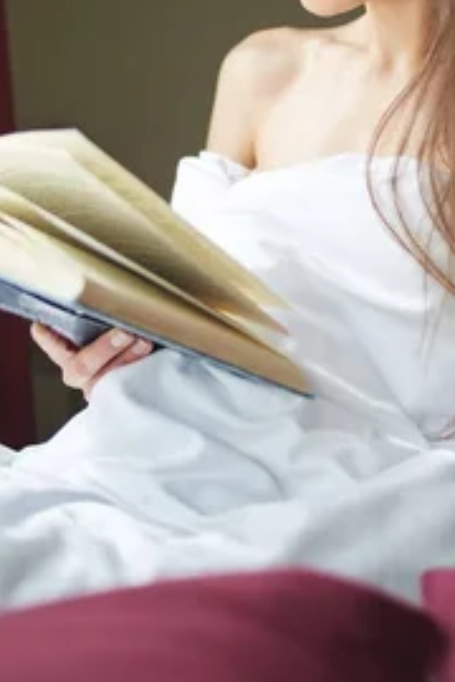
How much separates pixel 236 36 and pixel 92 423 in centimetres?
253

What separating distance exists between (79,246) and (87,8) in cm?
268

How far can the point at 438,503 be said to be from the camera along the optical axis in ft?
3.74

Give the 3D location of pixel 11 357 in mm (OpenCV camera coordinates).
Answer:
(-313, 24, 2641)

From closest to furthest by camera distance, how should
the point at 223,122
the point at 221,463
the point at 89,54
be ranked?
the point at 221,463
the point at 223,122
the point at 89,54

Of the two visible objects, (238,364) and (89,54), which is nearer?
(238,364)

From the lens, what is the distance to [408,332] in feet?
4.60

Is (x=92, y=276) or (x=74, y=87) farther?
(x=74, y=87)

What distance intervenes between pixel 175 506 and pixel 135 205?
0.71 ft

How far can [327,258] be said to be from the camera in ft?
4.71

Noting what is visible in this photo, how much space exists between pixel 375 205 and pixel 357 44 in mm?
371

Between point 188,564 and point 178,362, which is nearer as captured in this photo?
point 188,564

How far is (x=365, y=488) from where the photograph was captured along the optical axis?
1.14m

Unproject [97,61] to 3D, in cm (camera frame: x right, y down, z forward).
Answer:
(-27, -57, 372)

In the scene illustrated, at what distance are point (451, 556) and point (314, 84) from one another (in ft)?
2.43

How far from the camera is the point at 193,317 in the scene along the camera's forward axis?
1.11m

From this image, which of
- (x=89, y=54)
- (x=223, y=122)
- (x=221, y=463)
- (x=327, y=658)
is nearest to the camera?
(x=327, y=658)

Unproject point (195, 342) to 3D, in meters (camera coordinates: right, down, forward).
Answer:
(-0.02, 0.00, 1.11)

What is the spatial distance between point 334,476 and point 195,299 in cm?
17

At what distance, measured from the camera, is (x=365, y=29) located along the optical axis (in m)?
1.73

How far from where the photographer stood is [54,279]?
1.02 m

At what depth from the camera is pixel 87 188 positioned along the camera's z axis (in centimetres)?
109

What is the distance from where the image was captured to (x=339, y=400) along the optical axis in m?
1.36
